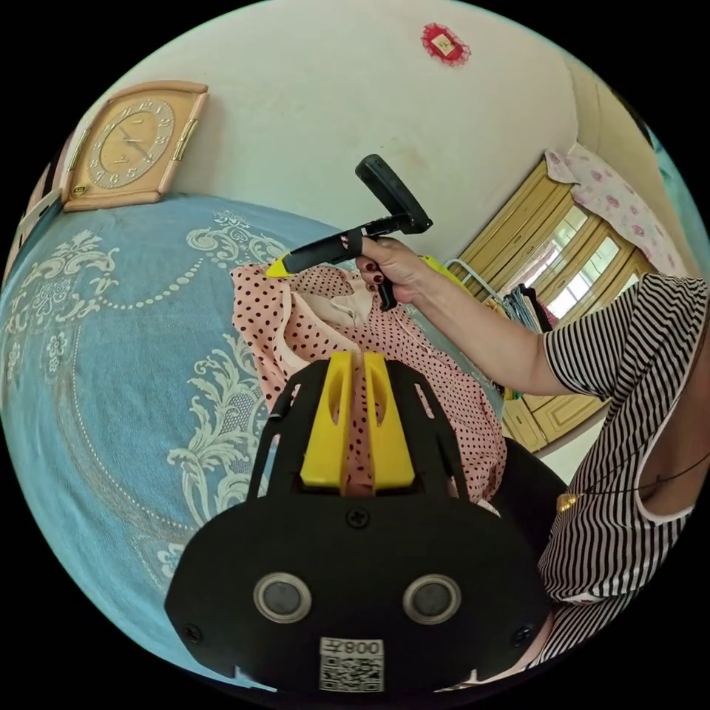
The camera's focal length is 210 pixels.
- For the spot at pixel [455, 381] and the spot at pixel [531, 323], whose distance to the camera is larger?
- The farther one is the spot at pixel [531, 323].
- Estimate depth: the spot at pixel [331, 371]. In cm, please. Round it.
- The spot at pixel [331, 371] sits about 11 centimetres away.
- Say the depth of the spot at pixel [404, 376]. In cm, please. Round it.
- Roughly 10 centimetres.
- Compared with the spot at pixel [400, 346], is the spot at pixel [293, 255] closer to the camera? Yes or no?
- yes
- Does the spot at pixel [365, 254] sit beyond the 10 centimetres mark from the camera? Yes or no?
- yes
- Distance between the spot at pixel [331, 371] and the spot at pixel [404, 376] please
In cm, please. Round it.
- Approximately 4 centimetres.
